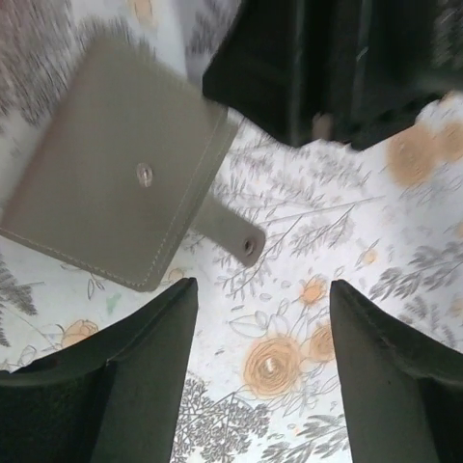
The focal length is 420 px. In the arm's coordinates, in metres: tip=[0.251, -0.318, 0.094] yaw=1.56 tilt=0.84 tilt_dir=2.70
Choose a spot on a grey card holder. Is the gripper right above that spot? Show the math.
Grey card holder: pixel (107, 200)
Spot straight below the gripper: (196, 248)
Offset right in the picture ≈ -0.046 m
Offset up in the picture ≈ 0.030 m
Picture right, in the arm's axes = (cos(yaw), sin(yaw)) = (cos(1.56), sin(1.56)) = (0.011, 1.000)
Picture up, in the arm's axes = (-sin(yaw), cos(yaw)) = (-1.000, 0.011)
Move = offset right * picture right + offset up * picture up = -0.046 * (0.011, 1.000) + 0.030 * (-1.000, 0.011) = (-0.031, -0.046) m
New position = tip + move = (0.251, -0.318) + (-0.031, -0.046) = (0.220, -0.364) m
Length of the move = sqrt((-0.031)^2 + (-0.046)^2) = 0.055 m
Lined up (within 0.02 m)? 0.055 >= 0.02, so no
